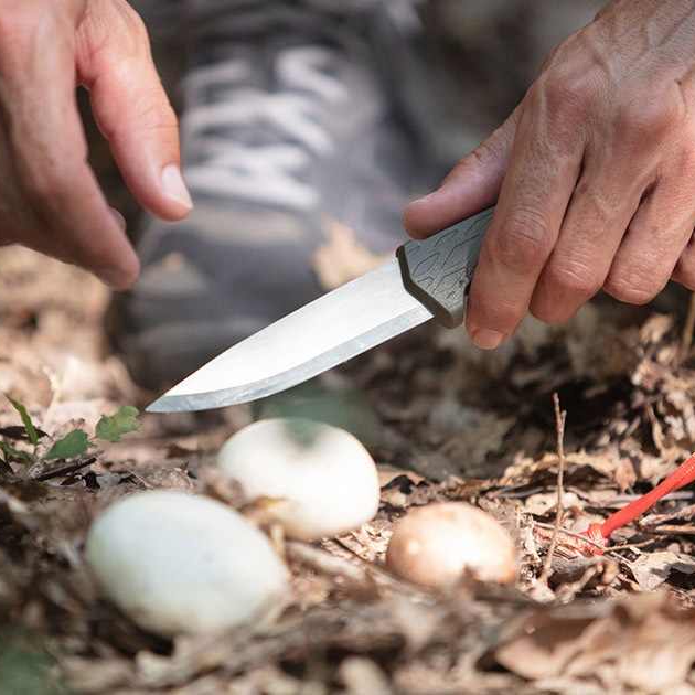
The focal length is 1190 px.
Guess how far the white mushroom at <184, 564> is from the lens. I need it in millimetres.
Looks like 305 millimetres.
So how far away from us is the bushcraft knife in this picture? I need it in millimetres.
The depth is 416 millimetres.
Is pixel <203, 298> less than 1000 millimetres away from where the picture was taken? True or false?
true
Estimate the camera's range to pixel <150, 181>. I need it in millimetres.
Somewhere near 399 millimetres.
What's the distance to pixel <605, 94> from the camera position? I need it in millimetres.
About 400 millimetres.
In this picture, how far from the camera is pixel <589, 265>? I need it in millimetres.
419 millimetres.
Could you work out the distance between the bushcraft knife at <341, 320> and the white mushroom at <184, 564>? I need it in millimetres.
I'd say 137 millimetres.
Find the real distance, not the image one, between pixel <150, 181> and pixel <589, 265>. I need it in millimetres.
I'd say 157 millimetres.
